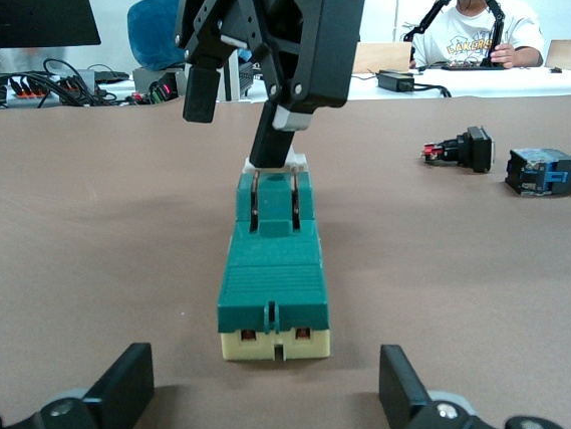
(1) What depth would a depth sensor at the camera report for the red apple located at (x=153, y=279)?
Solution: red apple not found
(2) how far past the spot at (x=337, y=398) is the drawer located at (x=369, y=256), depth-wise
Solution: drawer not found
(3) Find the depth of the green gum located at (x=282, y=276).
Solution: not visible
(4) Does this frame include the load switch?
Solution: yes
